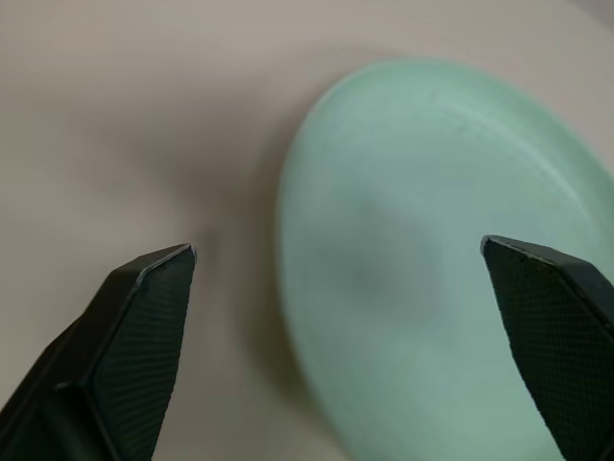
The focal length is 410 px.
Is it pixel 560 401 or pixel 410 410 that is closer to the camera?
pixel 560 401

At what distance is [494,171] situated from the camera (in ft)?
0.67

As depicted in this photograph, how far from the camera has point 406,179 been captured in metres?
0.17

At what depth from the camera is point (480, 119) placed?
20.8 cm

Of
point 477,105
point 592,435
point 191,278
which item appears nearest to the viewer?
point 592,435

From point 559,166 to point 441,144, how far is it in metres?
0.07

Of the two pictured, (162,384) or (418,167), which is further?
(418,167)

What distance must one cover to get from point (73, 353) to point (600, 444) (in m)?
0.08

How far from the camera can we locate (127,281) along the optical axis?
72 mm

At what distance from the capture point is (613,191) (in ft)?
0.72

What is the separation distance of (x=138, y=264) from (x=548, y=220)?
20.3cm

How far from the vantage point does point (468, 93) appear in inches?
8.11

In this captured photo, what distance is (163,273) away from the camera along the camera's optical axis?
0.263 feet

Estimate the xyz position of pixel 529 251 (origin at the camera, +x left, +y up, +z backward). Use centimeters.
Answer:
(-4.6, -0.4, -8.6)

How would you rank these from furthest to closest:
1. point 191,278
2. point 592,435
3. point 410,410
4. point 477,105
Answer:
point 477,105 → point 410,410 → point 191,278 → point 592,435

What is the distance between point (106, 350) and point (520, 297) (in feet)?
0.26

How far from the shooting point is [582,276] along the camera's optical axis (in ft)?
0.24

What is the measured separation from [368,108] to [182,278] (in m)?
0.12

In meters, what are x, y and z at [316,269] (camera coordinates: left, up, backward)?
(-0.003, -0.013, -0.138)

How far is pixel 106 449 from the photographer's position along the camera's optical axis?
6.1 centimetres

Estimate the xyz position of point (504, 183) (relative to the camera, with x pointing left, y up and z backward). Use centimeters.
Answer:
(-9.8, 2.4, -20.5)

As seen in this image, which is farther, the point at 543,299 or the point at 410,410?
the point at 410,410

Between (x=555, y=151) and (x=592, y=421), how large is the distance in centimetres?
19.0
